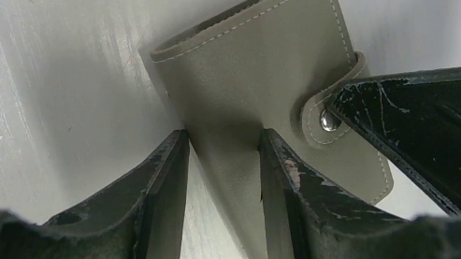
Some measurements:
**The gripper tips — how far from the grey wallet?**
~2.7 centimeters

